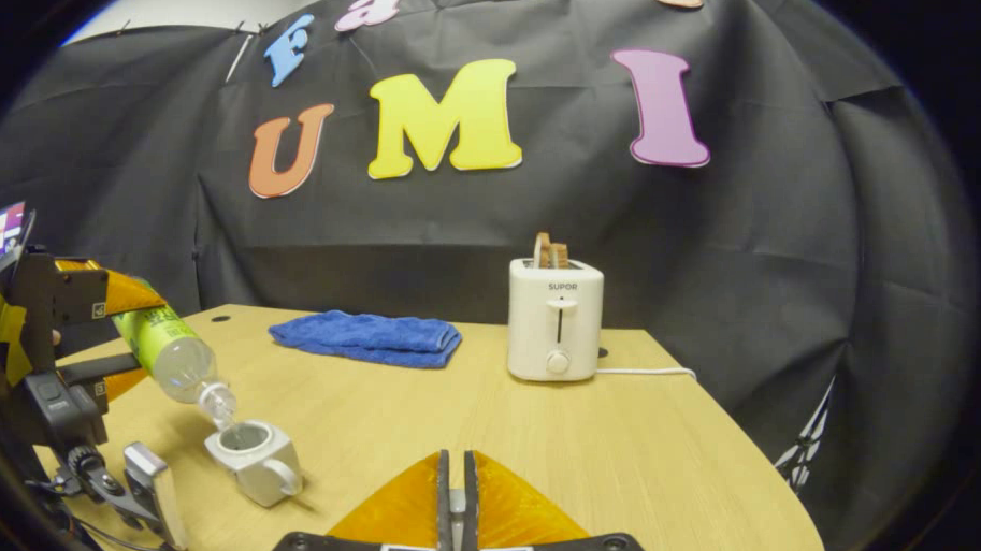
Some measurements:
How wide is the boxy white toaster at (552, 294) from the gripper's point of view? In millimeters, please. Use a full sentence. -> For the boxy white toaster at (552, 294), the width is 118 millimeters.
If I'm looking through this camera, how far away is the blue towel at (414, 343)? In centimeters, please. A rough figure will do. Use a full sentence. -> The blue towel at (414, 343) lies at roughly 53 centimeters from the camera.
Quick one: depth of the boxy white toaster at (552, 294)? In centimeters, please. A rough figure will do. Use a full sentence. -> From where the picture was taken, the boxy white toaster at (552, 294) is about 40 centimeters away.
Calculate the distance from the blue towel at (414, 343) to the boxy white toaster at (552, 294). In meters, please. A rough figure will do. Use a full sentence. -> The estimated distance from the boxy white toaster at (552, 294) to the blue towel at (414, 343) is 0.24 meters.
